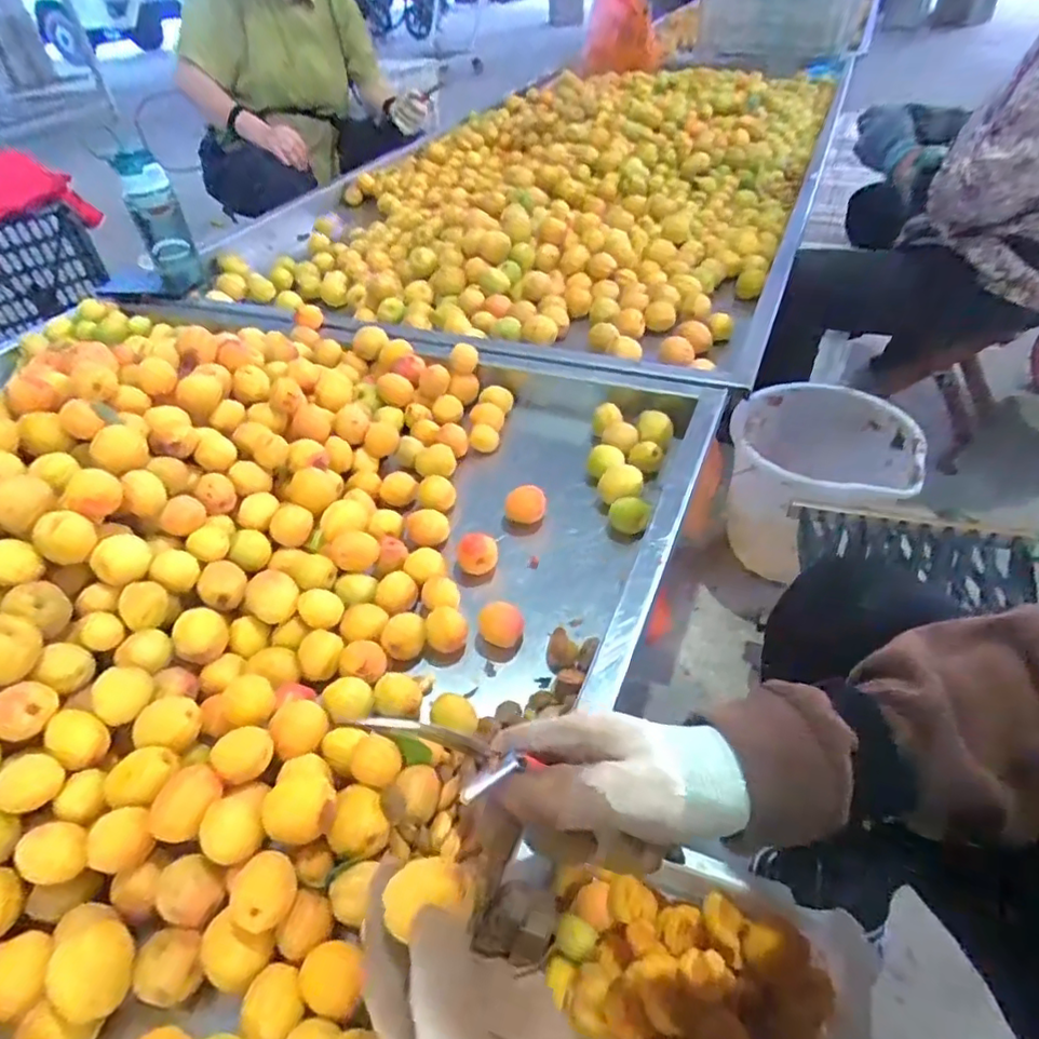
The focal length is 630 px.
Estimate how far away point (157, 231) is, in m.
1.000
